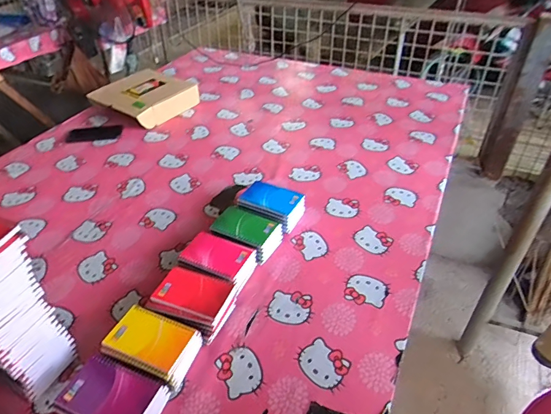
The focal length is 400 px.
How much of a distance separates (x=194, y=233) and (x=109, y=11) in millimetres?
1690

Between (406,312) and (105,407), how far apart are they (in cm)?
53.6

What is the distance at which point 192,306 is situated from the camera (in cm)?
69.9

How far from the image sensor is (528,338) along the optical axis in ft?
5.83

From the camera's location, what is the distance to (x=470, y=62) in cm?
179.2

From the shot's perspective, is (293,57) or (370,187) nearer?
(370,187)

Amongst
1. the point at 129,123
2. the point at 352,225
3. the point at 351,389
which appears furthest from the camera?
the point at 129,123

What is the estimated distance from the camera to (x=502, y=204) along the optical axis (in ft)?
6.43

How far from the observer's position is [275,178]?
3.641 feet

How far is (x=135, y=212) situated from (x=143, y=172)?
176 mm

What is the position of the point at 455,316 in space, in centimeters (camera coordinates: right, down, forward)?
(87.8, 53.1, 192.7)

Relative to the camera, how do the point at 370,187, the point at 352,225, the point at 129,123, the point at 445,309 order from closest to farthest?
the point at 352,225, the point at 370,187, the point at 129,123, the point at 445,309

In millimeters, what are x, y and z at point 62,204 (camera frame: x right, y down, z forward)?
(-552, -6, 1027)

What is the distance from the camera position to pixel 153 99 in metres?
1.32

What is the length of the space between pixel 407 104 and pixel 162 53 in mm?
1380

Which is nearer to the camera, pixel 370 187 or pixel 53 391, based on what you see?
pixel 53 391

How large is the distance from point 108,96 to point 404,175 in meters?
1.02

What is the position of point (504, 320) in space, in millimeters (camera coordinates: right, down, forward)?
(909, 452, 1568)

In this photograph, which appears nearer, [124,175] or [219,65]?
[124,175]

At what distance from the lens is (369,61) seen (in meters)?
1.78

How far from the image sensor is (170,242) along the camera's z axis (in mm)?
905

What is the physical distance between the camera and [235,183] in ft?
3.60

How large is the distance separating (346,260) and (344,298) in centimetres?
10.6
